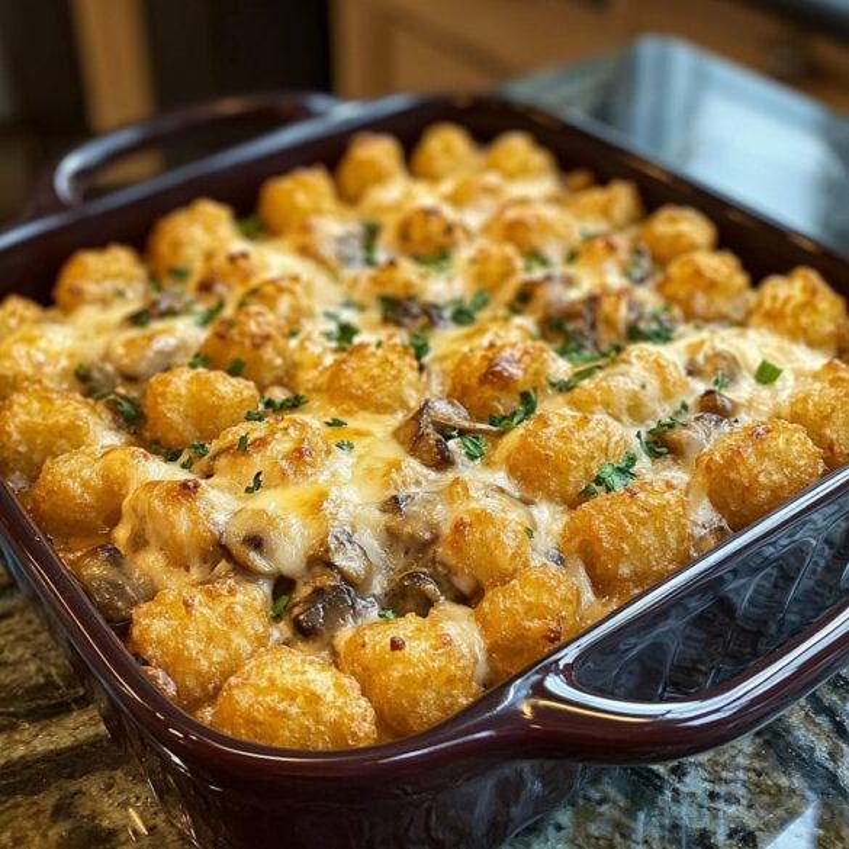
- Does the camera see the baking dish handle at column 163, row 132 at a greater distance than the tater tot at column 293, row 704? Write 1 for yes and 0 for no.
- 1
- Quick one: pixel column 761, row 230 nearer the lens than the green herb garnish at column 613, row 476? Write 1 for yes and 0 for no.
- 0
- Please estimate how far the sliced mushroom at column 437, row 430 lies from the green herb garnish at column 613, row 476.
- about 4.0 centimeters
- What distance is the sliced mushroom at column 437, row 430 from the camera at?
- about 44.3 centimeters
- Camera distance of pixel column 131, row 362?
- about 47.8 centimeters
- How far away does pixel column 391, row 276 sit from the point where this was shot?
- about 50.5 centimeters
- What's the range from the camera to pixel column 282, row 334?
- about 48.0 centimeters
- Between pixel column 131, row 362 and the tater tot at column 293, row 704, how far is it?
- about 12.8 centimeters
